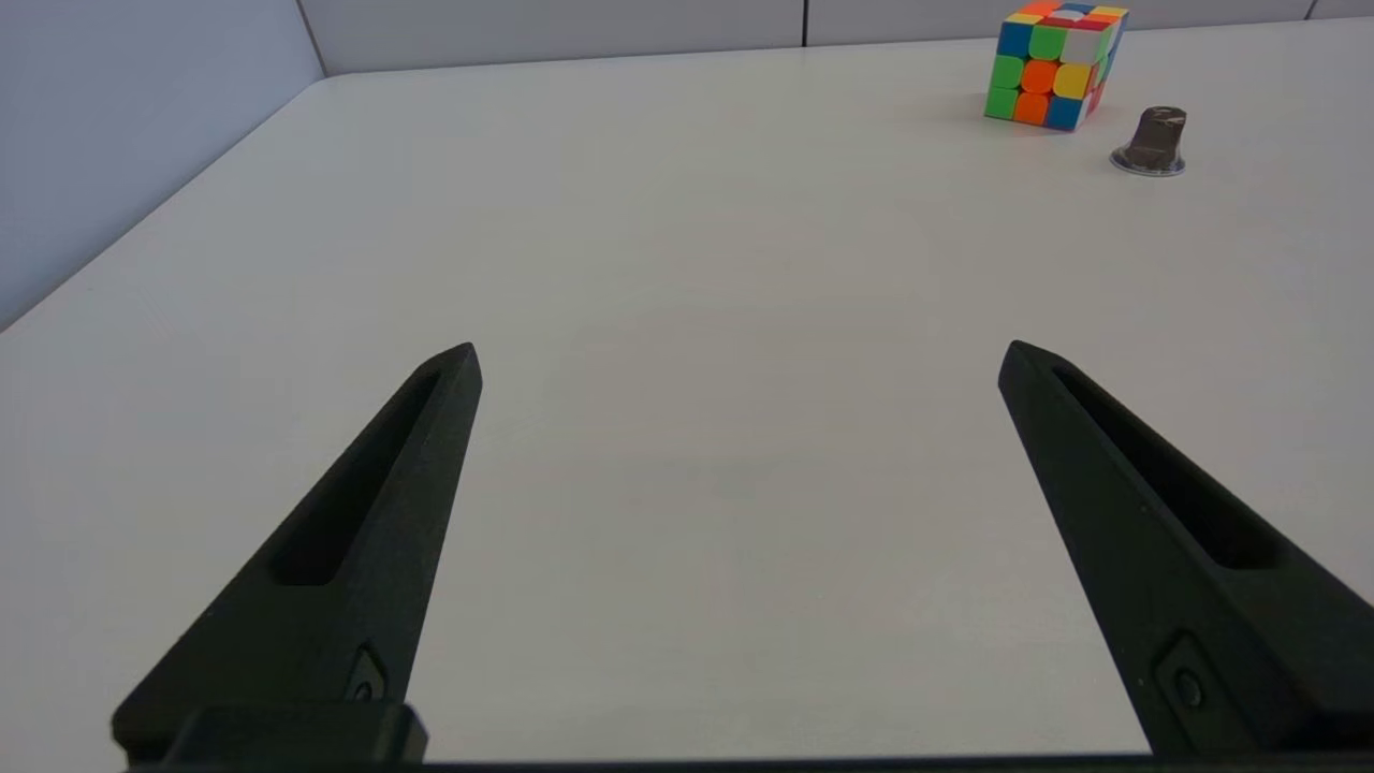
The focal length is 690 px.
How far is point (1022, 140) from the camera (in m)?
0.413
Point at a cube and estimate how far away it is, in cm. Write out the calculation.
Position in the image: (1061, 35)
Edge pixels: (996, 50), (1108, 72)
Apparent size = √((1108 − 996)² + (72 − 50)²) = 114 px
Real size ≈ 6.7 cm
Depth = focal length × real size / apparent size = 690 × 6.7 / 114 = 40.6 cm
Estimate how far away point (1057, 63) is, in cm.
40.3
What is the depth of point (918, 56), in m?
0.542
